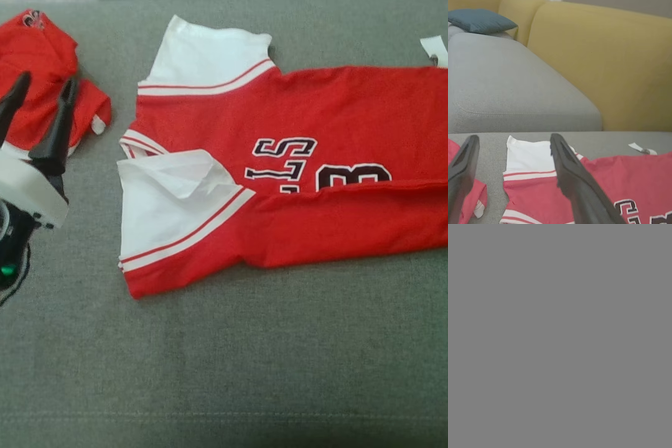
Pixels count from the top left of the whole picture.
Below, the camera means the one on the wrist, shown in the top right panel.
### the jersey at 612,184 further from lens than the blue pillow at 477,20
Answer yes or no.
No

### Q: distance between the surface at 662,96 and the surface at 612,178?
About 46.5 centimeters, straight-line.

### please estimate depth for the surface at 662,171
That's 42.9 centimeters.

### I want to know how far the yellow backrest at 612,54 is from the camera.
The depth is 80.1 centimeters.

